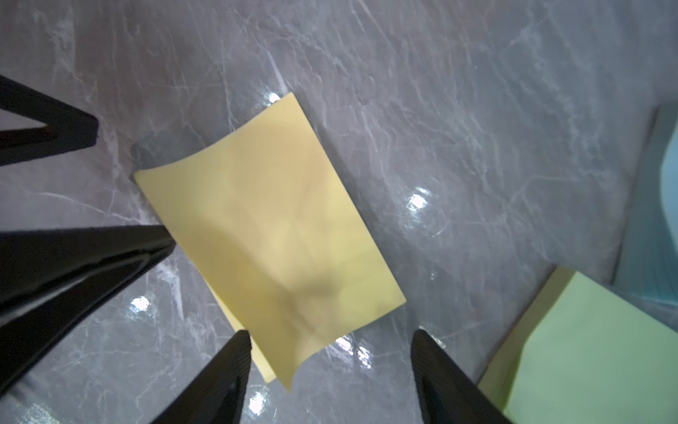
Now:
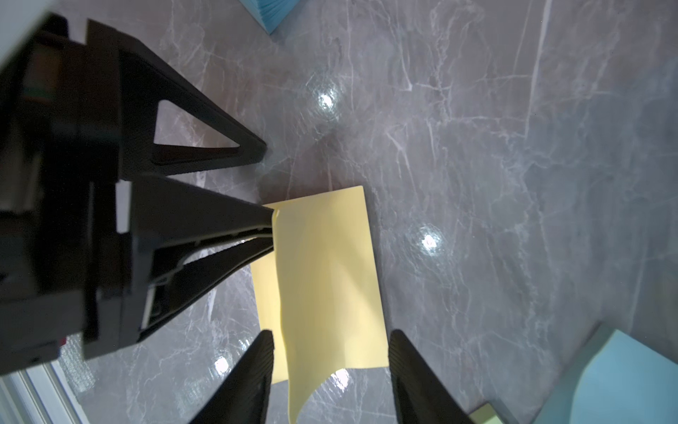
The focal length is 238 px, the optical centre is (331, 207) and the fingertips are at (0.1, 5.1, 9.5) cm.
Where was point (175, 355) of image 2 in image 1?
[154, 383]
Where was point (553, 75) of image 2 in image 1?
out of view
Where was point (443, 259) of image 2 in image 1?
[447, 109]
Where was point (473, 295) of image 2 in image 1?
[498, 141]
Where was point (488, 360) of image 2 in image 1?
[541, 214]
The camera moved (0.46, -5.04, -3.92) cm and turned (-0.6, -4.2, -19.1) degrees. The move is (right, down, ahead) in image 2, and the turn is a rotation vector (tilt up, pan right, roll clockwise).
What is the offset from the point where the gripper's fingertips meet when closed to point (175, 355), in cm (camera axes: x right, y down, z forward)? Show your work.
Match in image 1: (154, 383)
Lens distortion: small
Without the rotation = (154, 383) rotated by (0.6, 4.2, 19.1) degrees = (137, 309)
Disparity in y = 309 - 355 = -46 px
Pixels from centre = 309 - 207 = 102 px
Depth = (focal length * move down - pixels from centre * move ahead) / disparity = (238 * (-5.04) - 102 * (-3.92)) / (-46) = (-1199.52 - (-399.84)) / (-46) = -799.68 / (-46) = 17.4 cm
Right of the camera ≈ -11.4 cm
Down from the camera ≈ 10.2 cm
Offset = (right, down, depth) - fingertips = (-11.4, 10.2, 17.4) - (0.1, 5.1, 9.5) = (-11.5, 5.1, 7.9) cm
Would the fingertips close on that exact spot? no
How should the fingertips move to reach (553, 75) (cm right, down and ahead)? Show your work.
Match in image 1: out of view, so can't triangulate
Estimated depth ≈ 13.1 cm
Right of the camera ≈ 12.3 cm
Down from the camera ≈ -6.8 cm
Offset = (right, down, depth) - fingertips = (12.3, -6.8, 13.1) - (0.1, 5.1, 9.5) = (12.2, -11.9, 3.6) cm
Would the fingertips close on that exact spot? no
